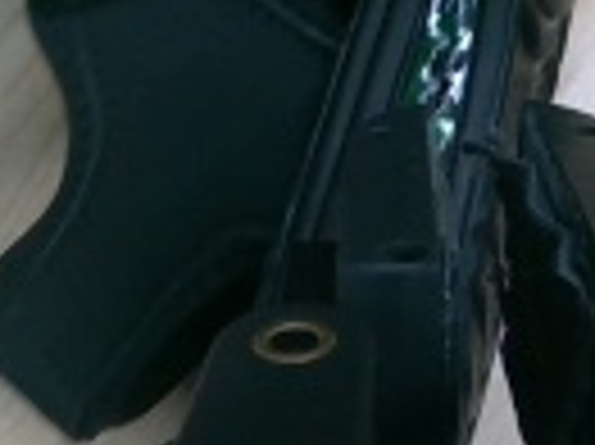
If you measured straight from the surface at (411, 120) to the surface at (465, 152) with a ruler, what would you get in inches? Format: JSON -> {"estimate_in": 0.4}
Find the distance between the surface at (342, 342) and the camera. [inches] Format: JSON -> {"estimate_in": 3.1}
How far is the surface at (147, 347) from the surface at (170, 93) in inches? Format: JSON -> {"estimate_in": 1.5}
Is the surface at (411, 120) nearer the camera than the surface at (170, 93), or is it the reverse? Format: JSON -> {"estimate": "surface at (411, 120)"}
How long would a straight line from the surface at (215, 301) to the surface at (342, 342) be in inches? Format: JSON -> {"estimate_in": 2.9}
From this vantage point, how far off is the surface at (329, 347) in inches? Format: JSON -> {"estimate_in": 3.0}
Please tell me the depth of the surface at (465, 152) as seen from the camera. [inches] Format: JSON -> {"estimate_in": 4.7}
